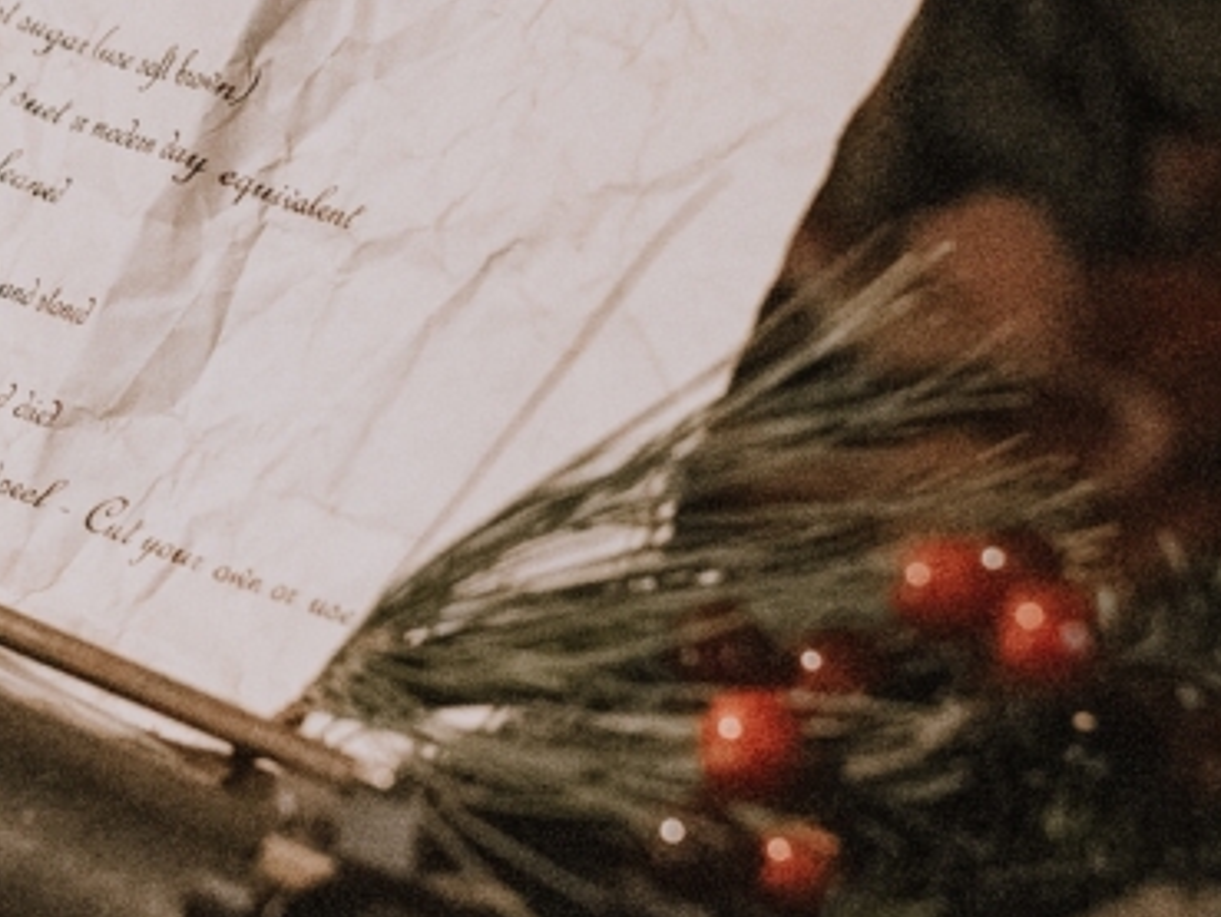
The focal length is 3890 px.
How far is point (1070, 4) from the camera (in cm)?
70.7
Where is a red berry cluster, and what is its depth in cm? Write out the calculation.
Pixel: (848, 663)
Opposite edges: (650, 855), (1050, 547)
Apparent size = sqrt((1050 - 650)^2 + (855 - 547)^2) = 505 px
Actual size: about 8.0 cm
Depth = focal length * actual size / apparent size = 3890 * 8.0 / 505 = 61.6 cm
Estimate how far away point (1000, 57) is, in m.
0.712
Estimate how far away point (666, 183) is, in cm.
67.2
